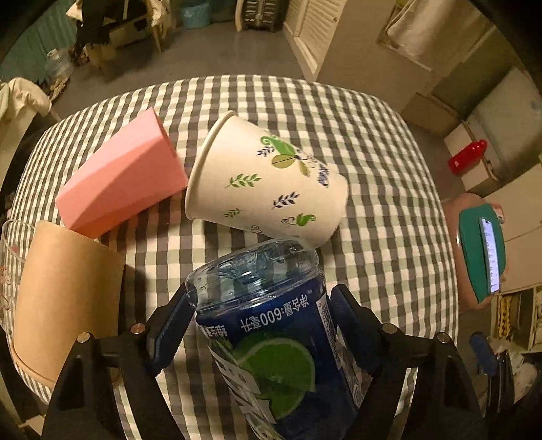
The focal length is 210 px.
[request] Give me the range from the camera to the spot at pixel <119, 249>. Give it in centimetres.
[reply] 13.0 cm.
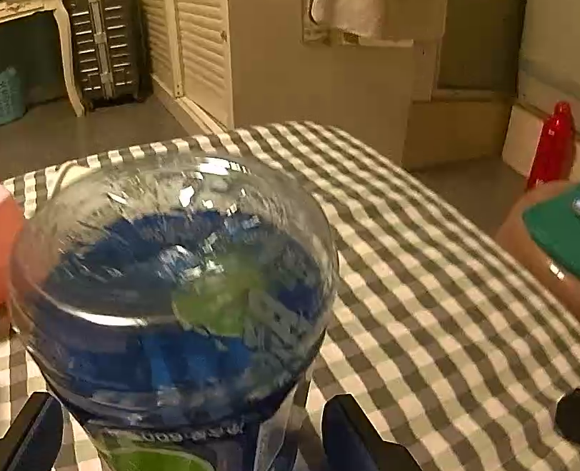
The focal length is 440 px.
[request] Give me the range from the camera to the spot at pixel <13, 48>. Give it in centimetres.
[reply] 186.3 cm.
